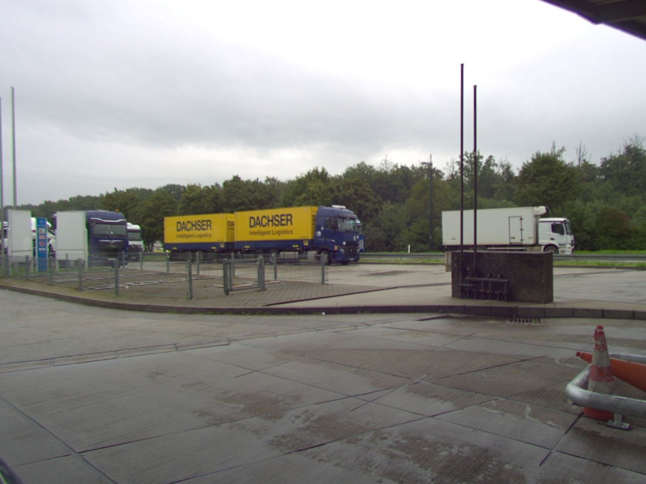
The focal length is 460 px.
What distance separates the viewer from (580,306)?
863cm

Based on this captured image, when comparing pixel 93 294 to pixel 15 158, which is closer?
pixel 93 294

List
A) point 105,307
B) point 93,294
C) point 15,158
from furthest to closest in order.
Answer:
point 15,158, point 93,294, point 105,307

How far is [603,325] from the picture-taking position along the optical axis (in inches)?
297

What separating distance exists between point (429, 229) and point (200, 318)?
128 feet

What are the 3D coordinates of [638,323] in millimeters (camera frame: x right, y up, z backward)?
(5401, -1352, -7509)

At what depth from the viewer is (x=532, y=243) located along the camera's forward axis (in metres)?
34.3

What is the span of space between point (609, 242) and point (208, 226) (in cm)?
3436

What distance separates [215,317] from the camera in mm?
9871

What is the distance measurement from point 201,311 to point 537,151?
41.9 metres

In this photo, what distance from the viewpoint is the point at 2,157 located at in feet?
93.3

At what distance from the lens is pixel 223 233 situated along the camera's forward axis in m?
37.3

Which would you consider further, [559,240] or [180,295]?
[559,240]

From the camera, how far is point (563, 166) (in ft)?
134

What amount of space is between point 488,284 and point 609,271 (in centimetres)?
1476

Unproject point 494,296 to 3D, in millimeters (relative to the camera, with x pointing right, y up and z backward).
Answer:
(3771, -1170, -9911)

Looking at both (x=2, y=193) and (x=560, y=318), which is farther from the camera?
(x=2, y=193)

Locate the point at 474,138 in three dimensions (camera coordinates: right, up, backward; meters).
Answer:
(3.32, 2.21, -9.89)

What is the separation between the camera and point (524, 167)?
4325cm

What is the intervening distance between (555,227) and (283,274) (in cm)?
2558

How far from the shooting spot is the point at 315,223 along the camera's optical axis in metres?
32.1

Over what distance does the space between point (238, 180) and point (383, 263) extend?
39.8 m

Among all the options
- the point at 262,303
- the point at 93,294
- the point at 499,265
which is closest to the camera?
the point at 499,265
